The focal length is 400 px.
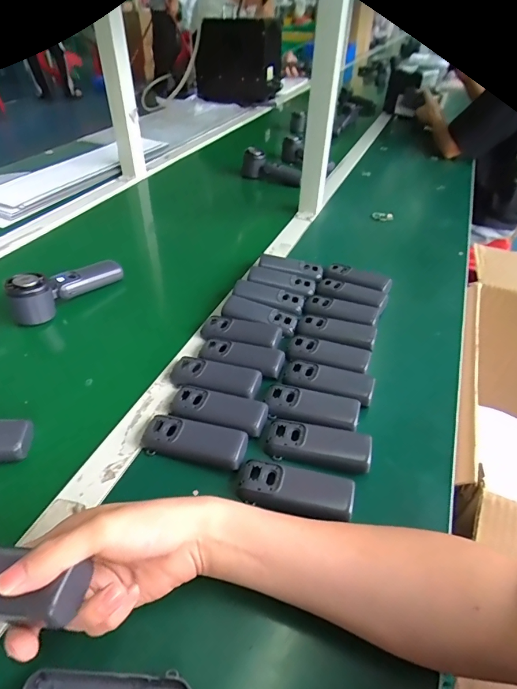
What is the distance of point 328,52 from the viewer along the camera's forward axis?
631 mm

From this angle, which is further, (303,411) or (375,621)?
(303,411)

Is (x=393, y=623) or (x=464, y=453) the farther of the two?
(x=464, y=453)

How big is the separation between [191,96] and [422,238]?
111.4cm

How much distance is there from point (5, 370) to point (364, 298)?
0.513 m

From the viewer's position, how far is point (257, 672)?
1.737 feet

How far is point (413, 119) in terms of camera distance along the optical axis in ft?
4.060

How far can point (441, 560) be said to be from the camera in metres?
0.277

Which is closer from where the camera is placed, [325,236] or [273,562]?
[273,562]

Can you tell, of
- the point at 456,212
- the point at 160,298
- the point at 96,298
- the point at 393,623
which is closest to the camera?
the point at 393,623

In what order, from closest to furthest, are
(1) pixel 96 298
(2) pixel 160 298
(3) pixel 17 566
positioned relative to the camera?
1. (3) pixel 17 566
2. (1) pixel 96 298
3. (2) pixel 160 298

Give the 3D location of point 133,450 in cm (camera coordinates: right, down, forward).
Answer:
(-12.7, 10.7, 40.7)

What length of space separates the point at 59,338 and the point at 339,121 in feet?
3.638

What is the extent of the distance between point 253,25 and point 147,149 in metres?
0.640

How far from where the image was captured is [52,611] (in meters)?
0.239

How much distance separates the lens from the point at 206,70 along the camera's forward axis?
1.422 meters

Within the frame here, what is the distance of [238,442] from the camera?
39.8 cm

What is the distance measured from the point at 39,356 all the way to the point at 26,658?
1.383 ft

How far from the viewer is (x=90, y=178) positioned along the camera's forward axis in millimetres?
895

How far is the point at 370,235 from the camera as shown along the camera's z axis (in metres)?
1.027

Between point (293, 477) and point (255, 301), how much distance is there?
10.89 inches

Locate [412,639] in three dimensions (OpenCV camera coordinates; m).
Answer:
(0.102, 0.195, 0.267)

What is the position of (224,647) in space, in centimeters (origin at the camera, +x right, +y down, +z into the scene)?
(-4.5, 40.3, 53.6)
